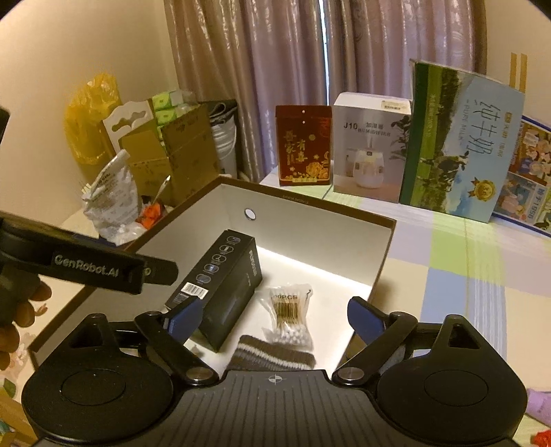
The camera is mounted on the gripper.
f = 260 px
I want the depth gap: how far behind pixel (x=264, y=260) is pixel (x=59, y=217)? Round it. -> 69 cm
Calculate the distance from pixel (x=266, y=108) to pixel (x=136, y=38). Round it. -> 101 cm
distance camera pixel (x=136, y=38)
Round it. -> 107 cm
